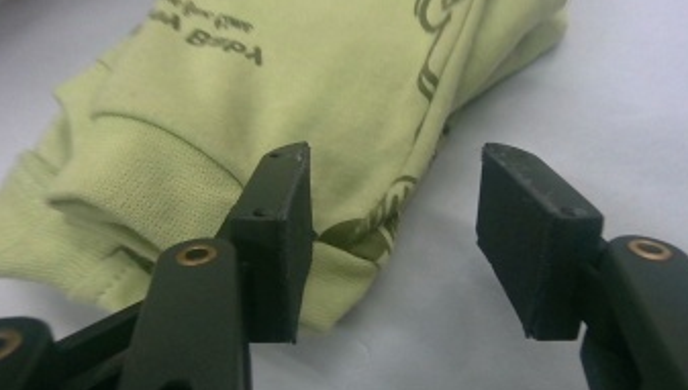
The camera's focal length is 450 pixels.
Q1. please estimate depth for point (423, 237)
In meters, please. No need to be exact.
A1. About 0.16 m.

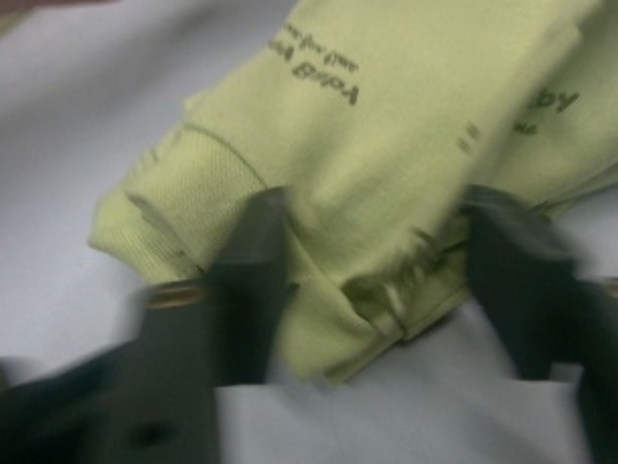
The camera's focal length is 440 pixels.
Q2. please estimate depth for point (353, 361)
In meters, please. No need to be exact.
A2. About 0.10 m.

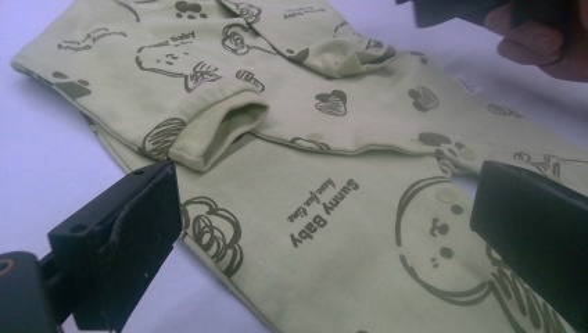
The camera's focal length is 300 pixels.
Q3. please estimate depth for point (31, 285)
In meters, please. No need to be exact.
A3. About 0.05 m.

